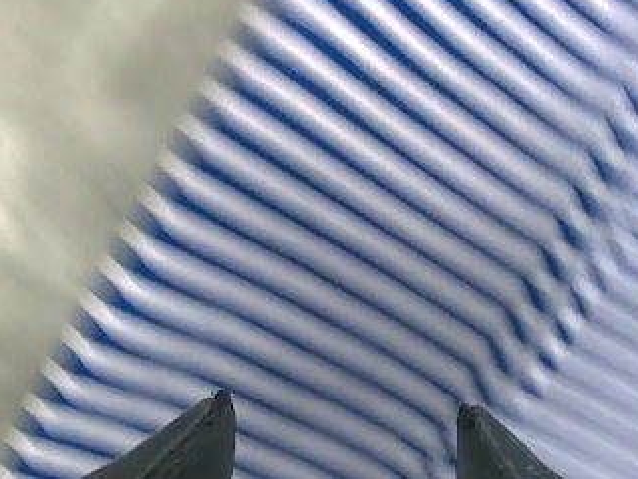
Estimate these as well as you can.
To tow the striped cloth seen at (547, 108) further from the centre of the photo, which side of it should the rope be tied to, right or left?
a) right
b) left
a
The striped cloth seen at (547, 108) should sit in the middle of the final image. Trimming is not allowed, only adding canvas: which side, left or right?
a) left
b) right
b
